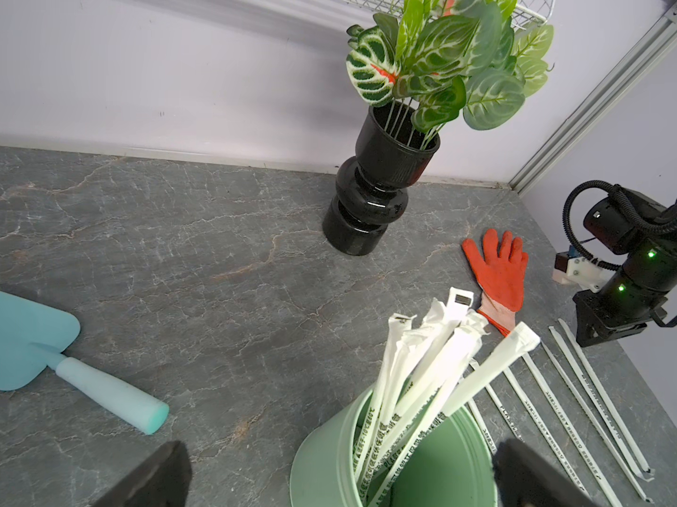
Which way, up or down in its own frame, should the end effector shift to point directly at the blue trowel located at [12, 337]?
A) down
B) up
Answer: A
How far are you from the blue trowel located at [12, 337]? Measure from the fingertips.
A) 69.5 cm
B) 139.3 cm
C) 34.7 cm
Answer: C
